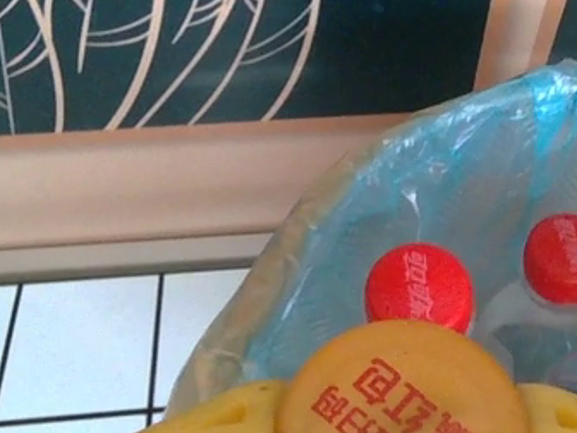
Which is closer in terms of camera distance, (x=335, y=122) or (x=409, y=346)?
(x=409, y=346)

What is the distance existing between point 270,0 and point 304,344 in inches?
8.70

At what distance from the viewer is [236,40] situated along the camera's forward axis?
1.245 ft

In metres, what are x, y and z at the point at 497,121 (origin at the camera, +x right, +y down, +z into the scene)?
(0.067, -0.030, 0.210)

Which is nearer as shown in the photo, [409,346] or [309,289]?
[409,346]

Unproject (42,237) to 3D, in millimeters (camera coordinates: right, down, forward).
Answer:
(-182, 15, 538)

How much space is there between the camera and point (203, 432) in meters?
0.081

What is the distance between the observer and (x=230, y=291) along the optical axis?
50.0 cm

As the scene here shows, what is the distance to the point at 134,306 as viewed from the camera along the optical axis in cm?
50.2

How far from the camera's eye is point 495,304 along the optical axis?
0.232 m

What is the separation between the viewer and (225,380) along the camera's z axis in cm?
17.2

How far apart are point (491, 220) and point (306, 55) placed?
201 millimetres

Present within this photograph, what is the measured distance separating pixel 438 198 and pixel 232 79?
0.733 ft

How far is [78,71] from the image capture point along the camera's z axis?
39.9cm

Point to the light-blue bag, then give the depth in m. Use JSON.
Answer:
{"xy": [352, 225], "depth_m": 0.200}

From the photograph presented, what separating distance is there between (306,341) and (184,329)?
1.009 ft

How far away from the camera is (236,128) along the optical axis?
44.3 cm

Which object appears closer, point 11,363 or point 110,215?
point 11,363
